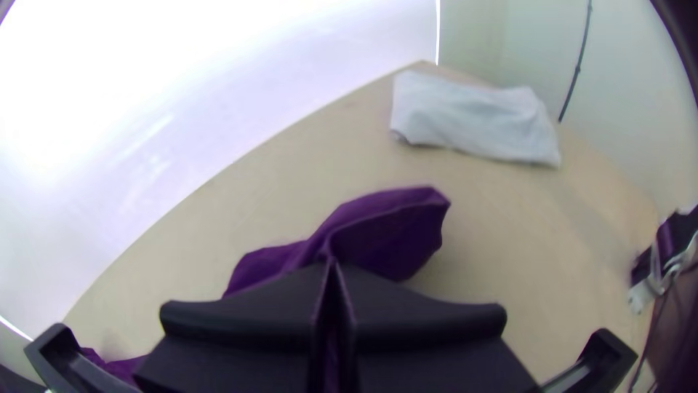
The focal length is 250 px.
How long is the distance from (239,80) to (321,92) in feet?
0.740

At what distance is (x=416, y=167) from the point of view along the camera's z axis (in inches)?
13.47

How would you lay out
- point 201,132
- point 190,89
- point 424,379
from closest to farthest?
point 424,379, point 190,89, point 201,132

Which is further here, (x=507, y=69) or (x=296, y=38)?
(x=507, y=69)

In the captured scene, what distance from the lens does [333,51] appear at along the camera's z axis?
0.545 m

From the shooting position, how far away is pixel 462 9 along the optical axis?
2.424 ft

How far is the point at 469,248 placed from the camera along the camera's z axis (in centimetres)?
25.5

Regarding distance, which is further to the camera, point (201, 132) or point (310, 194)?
point (201, 132)

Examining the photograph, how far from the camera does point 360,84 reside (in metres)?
0.666

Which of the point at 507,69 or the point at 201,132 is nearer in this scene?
the point at 201,132

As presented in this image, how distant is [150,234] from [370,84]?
54.0 centimetres

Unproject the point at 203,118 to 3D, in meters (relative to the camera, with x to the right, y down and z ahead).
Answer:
(-0.259, -0.167, 0.444)

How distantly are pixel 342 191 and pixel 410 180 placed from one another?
94 millimetres

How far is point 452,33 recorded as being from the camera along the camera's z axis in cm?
79.6

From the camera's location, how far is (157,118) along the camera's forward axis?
0.374m

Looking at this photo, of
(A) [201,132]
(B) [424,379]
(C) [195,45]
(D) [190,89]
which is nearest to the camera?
(B) [424,379]

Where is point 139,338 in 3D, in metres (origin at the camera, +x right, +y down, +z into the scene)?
(-0.272, 0.195, 0.238)

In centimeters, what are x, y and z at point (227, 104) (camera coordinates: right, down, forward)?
(-21.5, -20.1, 46.3)

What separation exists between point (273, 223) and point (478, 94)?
1.278 ft

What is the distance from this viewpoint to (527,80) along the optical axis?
121.3 cm

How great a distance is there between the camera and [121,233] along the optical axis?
0.419 meters

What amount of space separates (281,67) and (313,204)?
1.140ft

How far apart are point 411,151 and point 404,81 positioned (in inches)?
5.37
